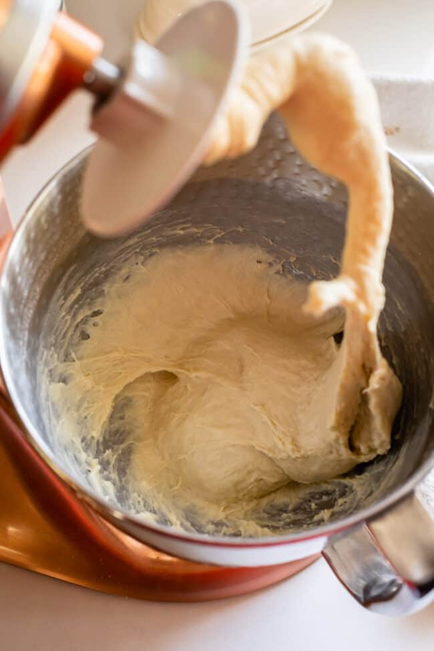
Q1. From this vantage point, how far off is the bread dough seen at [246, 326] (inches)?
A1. 19.1 inches

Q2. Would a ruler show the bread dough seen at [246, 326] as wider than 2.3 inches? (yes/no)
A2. yes

